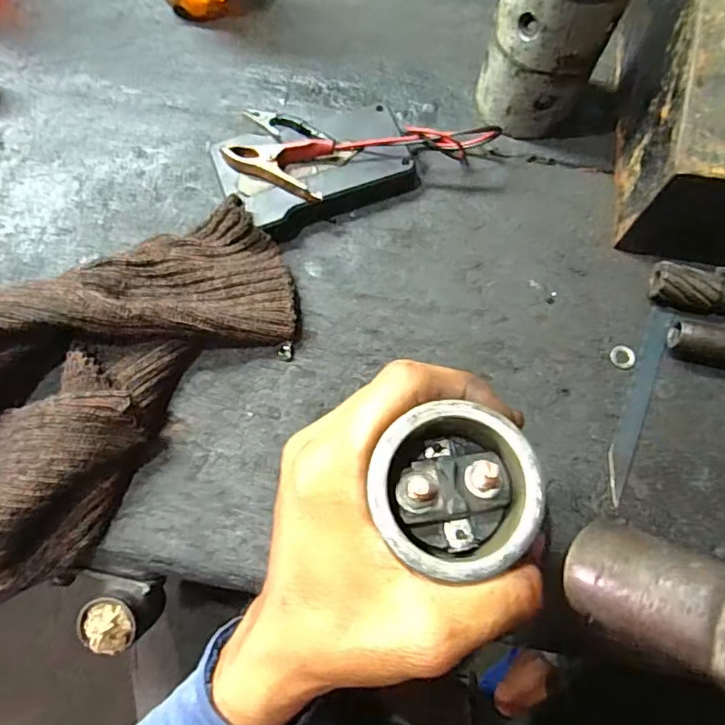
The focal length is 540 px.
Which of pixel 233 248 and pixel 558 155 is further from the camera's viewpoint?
pixel 558 155

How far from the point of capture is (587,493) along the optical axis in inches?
11.53

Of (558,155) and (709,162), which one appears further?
(558,155)

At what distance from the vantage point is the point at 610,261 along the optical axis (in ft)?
1.087

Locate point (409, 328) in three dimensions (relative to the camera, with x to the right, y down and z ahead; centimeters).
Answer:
(2.8, -2.0, 32.0)

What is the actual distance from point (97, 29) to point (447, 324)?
338 mm

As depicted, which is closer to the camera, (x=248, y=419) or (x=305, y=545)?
(x=305, y=545)

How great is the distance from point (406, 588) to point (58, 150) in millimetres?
356

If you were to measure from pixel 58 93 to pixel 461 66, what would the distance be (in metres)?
0.284

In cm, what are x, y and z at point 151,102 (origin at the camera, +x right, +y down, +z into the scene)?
(-14.6, -18.0, 37.2)

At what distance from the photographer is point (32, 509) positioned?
253mm

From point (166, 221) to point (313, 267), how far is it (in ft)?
0.329

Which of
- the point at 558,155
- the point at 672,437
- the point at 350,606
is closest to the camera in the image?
the point at 350,606

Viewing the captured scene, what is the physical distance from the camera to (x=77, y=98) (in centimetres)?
37.4

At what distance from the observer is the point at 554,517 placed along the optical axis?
0.287 m

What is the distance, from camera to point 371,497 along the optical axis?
0.183 m

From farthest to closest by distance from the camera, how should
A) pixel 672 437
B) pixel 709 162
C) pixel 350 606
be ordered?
pixel 672 437
pixel 709 162
pixel 350 606

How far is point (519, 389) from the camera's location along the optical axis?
30.9 cm

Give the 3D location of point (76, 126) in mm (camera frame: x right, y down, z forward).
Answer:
(-194, -161, 364)

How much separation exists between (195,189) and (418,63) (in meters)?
0.185

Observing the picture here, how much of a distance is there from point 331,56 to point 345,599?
1.194 ft

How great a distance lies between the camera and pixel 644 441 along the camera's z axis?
0.985 feet

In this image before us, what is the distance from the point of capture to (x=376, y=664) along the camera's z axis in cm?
18.1
